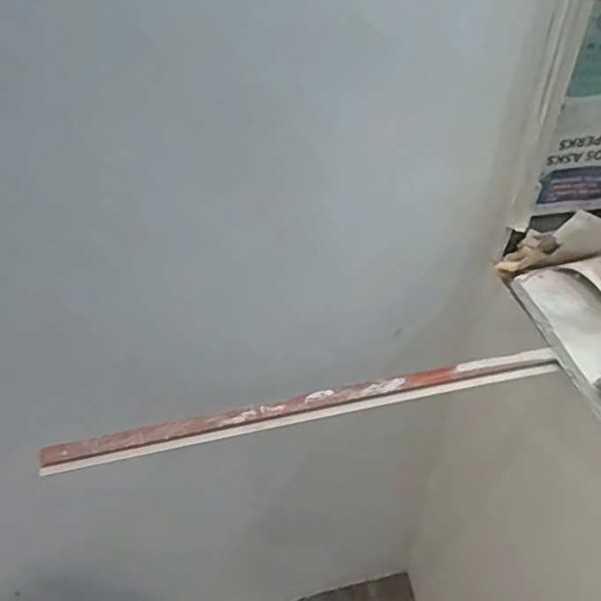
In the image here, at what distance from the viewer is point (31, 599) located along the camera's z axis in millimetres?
1120

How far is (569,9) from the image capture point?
66.8cm

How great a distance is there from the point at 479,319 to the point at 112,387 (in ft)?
1.65

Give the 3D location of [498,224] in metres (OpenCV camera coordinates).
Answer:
(0.262, -0.101, 0.832)

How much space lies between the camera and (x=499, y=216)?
826 mm

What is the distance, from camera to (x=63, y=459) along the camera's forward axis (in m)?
0.64

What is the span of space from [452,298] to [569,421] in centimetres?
23.4

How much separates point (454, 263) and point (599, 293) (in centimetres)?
18.6

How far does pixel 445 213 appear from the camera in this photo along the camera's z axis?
0.81 meters

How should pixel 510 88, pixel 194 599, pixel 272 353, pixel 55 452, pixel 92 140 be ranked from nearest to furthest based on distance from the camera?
pixel 92 140 < pixel 55 452 < pixel 510 88 < pixel 272 353 < pixel 194 599

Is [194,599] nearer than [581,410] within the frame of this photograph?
No

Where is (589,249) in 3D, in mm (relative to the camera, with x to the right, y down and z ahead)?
(371, -65, 810)

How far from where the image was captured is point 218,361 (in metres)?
0.76

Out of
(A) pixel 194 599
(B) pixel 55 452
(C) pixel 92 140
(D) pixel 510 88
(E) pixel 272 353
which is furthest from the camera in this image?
(A) pixel 194 599

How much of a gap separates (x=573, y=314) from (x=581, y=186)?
18.1 cm

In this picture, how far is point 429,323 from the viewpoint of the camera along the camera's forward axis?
3.042ft

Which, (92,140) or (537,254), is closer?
(92,140)

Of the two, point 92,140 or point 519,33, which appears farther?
point 519,33

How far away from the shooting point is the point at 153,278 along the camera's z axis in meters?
0.58

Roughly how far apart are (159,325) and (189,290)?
2.45 inches

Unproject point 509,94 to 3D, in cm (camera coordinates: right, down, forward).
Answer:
(24.0, -23.7, 72.3)

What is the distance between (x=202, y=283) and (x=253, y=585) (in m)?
0.90

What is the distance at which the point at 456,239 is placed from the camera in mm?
840
